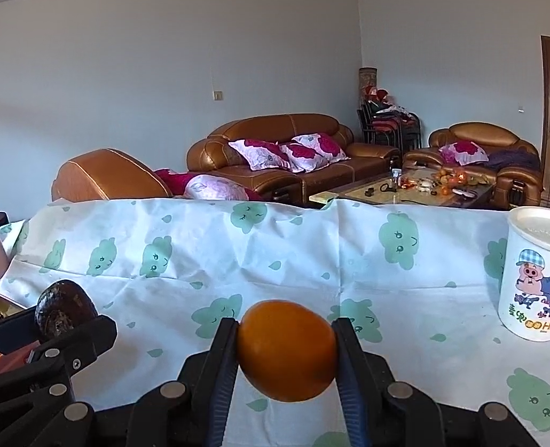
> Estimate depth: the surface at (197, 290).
about 33 cm
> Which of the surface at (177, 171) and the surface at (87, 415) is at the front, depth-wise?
the surface at (87, 415)
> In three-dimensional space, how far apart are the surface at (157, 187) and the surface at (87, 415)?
about 130 cm
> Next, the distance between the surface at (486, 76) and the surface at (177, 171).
about 370 cm
